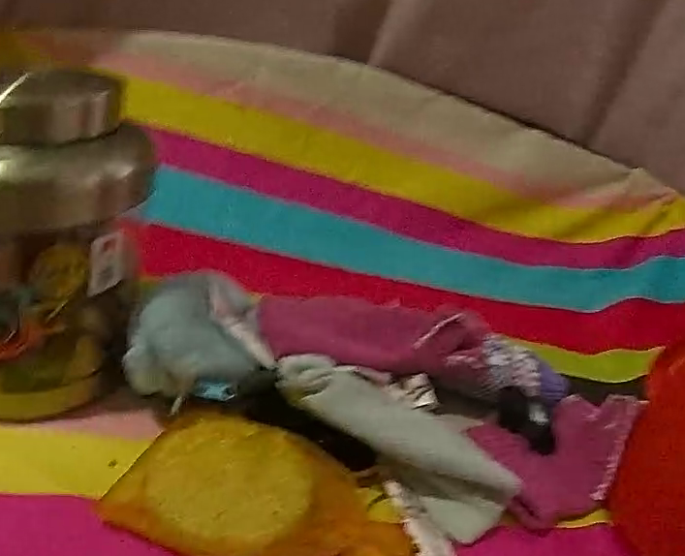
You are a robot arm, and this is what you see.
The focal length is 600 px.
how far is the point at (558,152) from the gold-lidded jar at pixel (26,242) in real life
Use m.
That's roughly 0.584 m.
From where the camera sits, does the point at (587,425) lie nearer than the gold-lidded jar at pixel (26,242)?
No
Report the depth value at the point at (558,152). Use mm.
Close to 660 mm.
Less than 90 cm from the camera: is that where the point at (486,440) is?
Yes
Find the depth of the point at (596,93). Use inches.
Roughly 25.7 in from the viewpoint.
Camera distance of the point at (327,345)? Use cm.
Approximately 33.3 cm.
